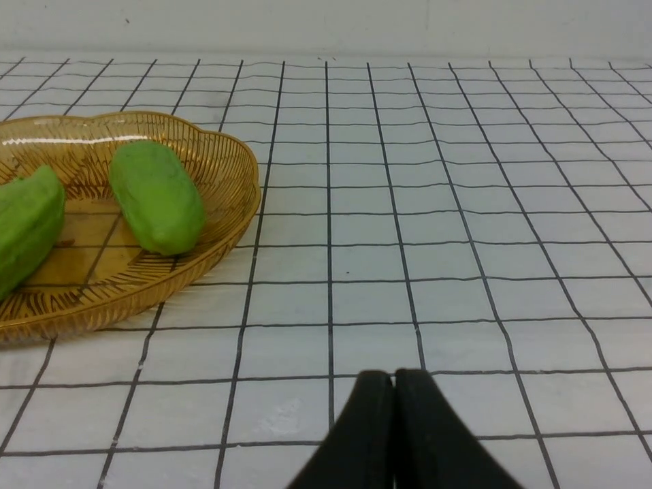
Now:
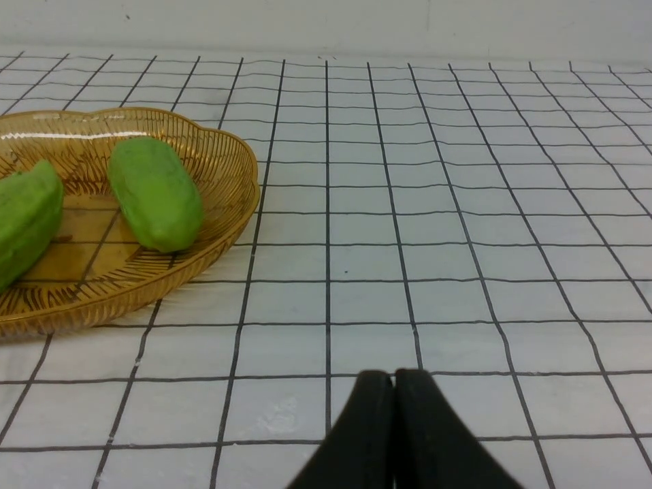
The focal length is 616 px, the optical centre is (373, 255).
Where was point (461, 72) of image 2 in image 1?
[460, 71]
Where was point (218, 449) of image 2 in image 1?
[222, 451]
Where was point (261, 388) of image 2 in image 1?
[264, 390]
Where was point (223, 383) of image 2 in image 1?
[226, 385]
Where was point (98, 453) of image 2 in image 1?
[102, 456]
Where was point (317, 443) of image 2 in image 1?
[317, 444]
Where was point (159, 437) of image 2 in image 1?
[163, 440]
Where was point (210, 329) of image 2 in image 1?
[213, 332]
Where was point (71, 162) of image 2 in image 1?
[72, 167]
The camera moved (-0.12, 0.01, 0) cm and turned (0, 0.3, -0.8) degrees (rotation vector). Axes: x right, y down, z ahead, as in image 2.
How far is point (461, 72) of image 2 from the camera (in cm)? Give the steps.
In image 1: (460, 71)
Lens distortion: small
Corrected for the turn = (460, 71) rotated by (0, -0.3, 0.8) degrees = (459, 72)
Shift in x = 459 - 461 = -2 px, too small to triangulate
Depth by eye: about 71.8 cm
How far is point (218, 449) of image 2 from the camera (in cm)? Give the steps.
In image 1: (222, 451)
Lens distortion: small
Corrected for the turn = (222, 451) rotated by (0, -0.3, 0.8) degrees = (216, 449)
Shift in x = 216 - 218 = -2 px, too small to triangulate
Depth by eye: about 27.9 cm
